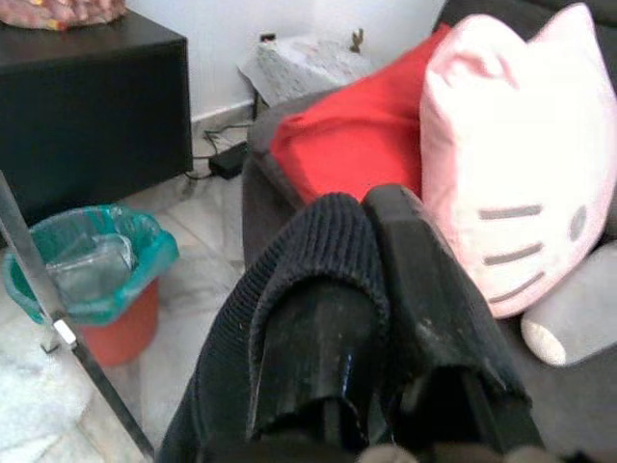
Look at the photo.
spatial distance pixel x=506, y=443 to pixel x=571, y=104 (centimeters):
43.4
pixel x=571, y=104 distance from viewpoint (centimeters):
39.9
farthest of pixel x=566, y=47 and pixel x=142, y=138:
pixel x=142, y=138
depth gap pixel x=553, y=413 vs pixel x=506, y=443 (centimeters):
40.6
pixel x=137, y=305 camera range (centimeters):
71.4
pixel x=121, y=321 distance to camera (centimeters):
70.0
